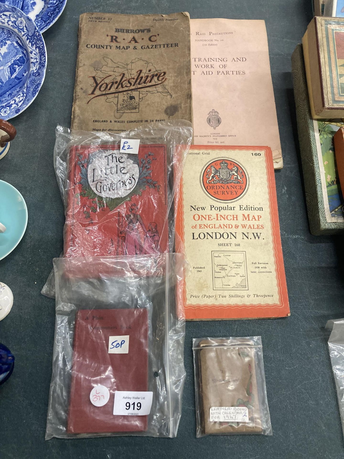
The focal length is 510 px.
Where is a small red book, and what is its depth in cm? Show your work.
Position in the image: (107, 368)
Opposite edges: (95, 433), (119, 309)
Size in the image = √((119 - 95)² + (433 - 309)²) = 126 px
True size ≈ 13.8 cm
Distance = focal length × true size / size in the image = 510 × 13.8 / 126 = 55.9 cm
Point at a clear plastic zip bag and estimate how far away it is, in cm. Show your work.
Position in the image: (117, 347)
Opposite edges: (107, 435), (125, 256)
Size in the image = √((125 - 107)² + (435 - 256)²) = 180 px
True size ≈ 20.0 cm
Distance = focal length × true size / size in the image = 510 × 20.0 / 180 = 56.7 cm
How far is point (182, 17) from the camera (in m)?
0.729
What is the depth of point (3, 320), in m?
0.593
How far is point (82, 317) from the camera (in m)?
0.581
